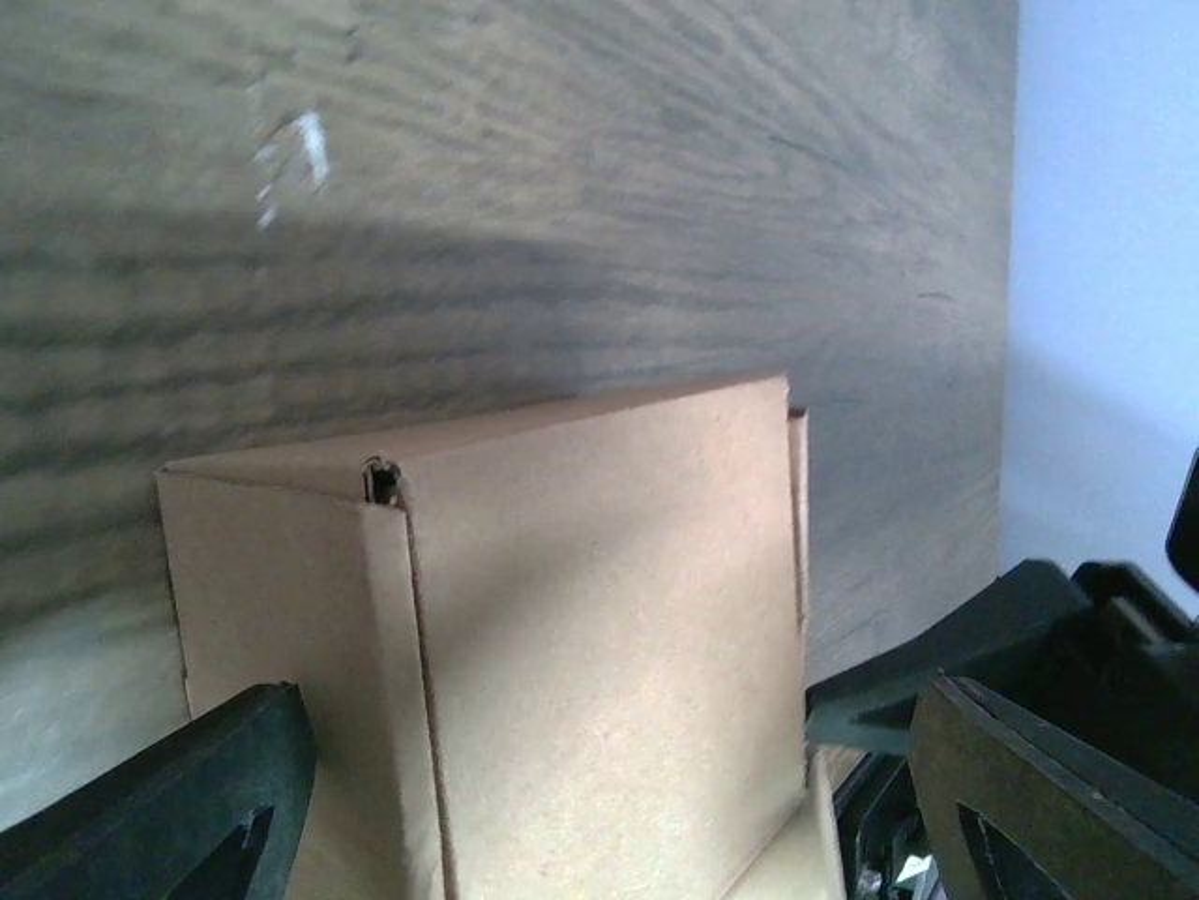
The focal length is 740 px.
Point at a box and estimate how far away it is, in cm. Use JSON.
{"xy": [531, 610], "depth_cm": 10.1}
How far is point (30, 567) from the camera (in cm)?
10.6
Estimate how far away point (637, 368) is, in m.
0.22
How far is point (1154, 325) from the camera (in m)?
0.58
